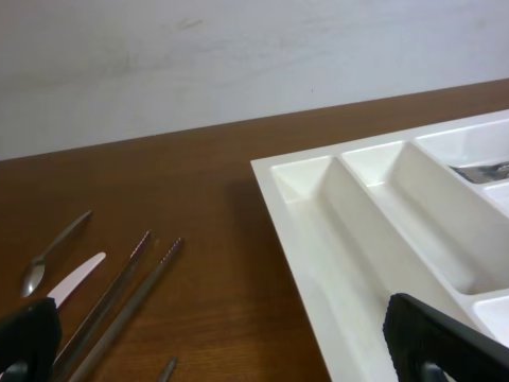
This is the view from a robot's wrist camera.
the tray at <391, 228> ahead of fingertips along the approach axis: 6.7 inches
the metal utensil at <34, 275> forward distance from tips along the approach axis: 8.3 inches
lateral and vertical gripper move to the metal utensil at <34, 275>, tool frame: Left 7.8 inches, down 6.4 inches
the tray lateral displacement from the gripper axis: Right 5.4 inches
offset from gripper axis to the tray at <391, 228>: Right 5.4 inches, down 3.1 inches
